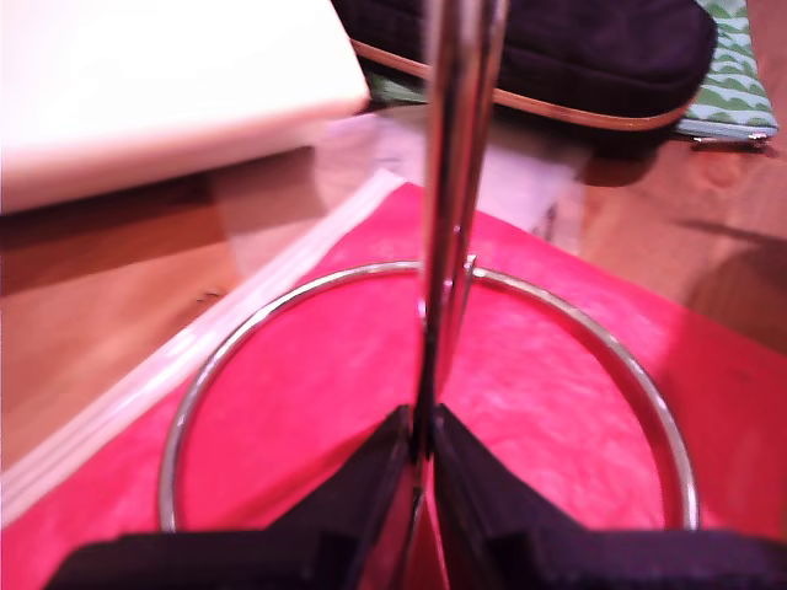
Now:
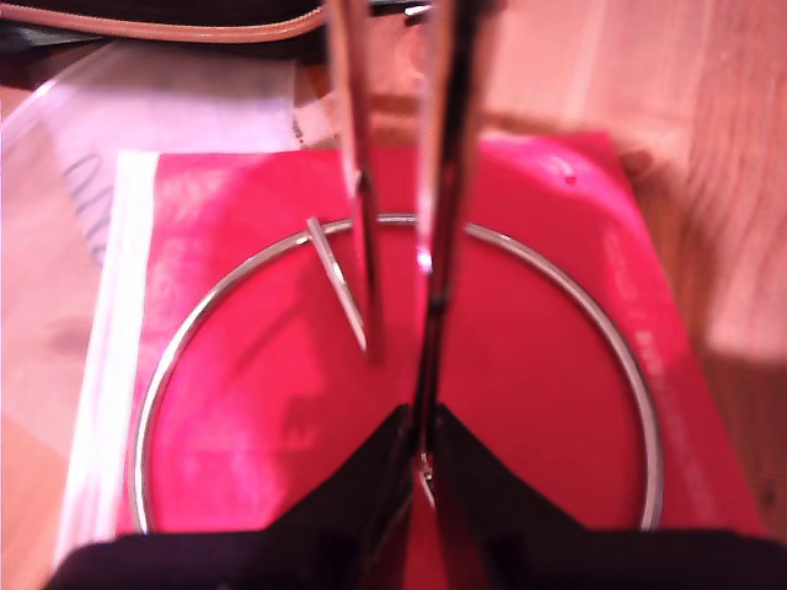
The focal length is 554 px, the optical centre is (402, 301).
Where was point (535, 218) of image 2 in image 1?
out of view
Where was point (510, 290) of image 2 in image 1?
out of view
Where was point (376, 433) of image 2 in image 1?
on the gripper
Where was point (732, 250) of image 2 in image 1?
out of view
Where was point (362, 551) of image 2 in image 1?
on the gripper
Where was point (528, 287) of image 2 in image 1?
out of view
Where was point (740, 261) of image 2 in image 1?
out of view
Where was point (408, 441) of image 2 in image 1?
on the gripper
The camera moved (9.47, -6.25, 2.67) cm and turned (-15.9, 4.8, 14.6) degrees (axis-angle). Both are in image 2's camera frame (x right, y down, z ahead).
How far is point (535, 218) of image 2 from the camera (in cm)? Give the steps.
In image 1: out of view, so can't triangulate
Depth ≈ 17.1 cm
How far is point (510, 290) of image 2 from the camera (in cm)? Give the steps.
In image 1: out of view, so can't triangulate
Depth ≈ 15.9 cm
